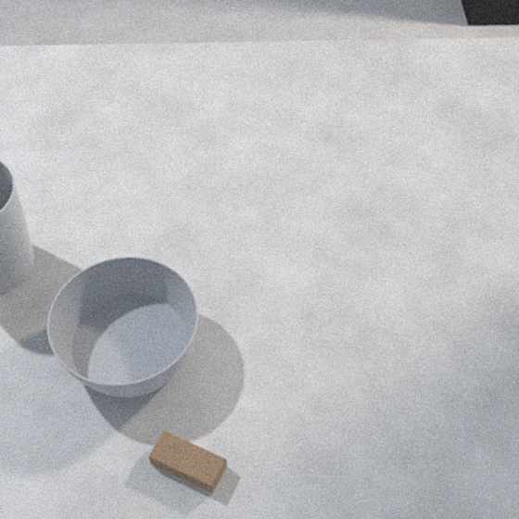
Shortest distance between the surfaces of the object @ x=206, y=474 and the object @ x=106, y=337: 33 millimeters
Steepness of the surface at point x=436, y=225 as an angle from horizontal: 0°
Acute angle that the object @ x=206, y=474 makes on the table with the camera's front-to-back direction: 65°
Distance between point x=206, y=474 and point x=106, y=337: 143 millimeters
